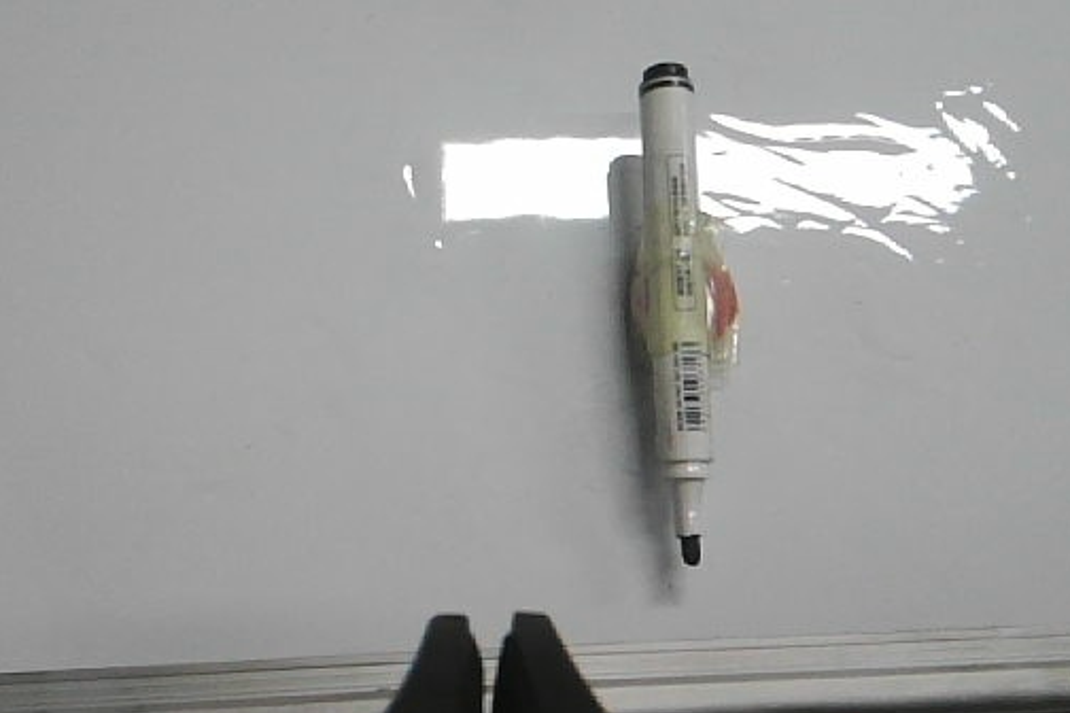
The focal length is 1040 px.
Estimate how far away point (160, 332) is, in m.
0.295
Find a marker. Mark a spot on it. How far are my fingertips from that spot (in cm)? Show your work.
Where the fingertips would meet: pixel (486, 690), depth: about 11.6 cm
Marker: pixel (669, 291), depth: about 28.3 cm
Ahead = object depth - fingertip depth = 28.3 - 11.6 = 16.7 cm
Right of the fingertips: about 4.9 cm
Down from the fingertips: about -6.0 cm
Distance = sqrt(ahead^2 + right^2 + down^2) = sqrt(16.7^2 + 4.9^2 + (-6.0)^2) = 18.4 cm
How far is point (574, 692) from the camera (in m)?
0.094
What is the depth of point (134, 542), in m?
0.280
